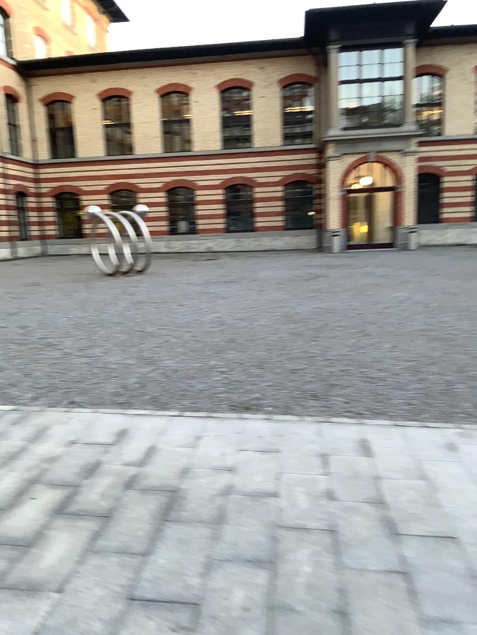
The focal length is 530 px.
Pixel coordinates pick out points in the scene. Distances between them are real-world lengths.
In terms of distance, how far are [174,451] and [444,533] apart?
177 centimetres

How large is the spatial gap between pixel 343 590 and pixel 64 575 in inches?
48.0

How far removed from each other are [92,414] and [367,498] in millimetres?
2376

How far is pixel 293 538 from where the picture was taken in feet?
8.57

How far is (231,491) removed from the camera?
3072 mm

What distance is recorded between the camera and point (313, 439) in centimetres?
383

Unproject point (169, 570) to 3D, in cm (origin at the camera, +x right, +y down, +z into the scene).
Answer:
(-31, 117, 237)

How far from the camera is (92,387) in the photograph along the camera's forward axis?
16.3ft

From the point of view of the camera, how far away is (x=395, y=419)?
4.26 meters

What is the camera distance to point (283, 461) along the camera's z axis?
346 cm

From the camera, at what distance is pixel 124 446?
3680 mm

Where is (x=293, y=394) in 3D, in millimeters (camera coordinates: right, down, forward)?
(507, 765, 4805)

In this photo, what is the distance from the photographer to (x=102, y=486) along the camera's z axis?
10.2 ft

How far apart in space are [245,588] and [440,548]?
97 centimetres

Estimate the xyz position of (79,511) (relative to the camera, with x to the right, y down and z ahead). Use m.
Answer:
(-0.86, 1.09, 2.86)

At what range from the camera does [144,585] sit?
2.27 m
